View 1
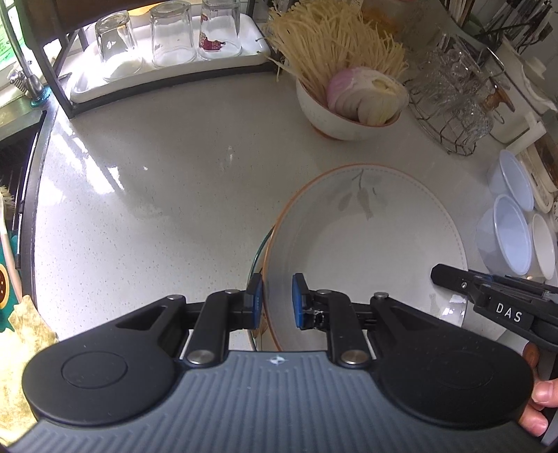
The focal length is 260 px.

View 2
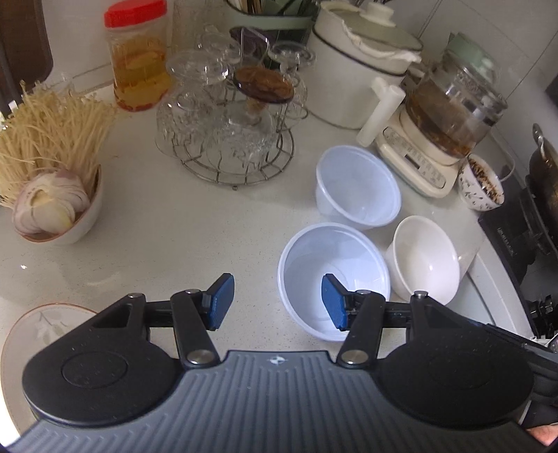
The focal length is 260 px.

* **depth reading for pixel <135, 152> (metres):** 0.30
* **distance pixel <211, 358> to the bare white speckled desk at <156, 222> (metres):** 0.24
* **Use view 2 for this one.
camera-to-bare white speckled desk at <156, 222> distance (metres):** 0.27
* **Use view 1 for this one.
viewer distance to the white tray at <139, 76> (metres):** 0.25
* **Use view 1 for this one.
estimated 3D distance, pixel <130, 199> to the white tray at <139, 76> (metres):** 0.16
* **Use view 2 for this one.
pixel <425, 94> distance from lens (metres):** 0.35
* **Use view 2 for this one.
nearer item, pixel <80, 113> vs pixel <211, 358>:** pixel <211, 358>
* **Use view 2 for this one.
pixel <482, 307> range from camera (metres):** 0.39
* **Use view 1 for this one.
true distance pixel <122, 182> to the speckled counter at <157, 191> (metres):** 0.04
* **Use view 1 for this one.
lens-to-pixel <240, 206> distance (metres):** 0.24
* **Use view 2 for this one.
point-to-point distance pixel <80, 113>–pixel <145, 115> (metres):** 0.16
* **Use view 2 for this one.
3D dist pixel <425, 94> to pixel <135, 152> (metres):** 0.45
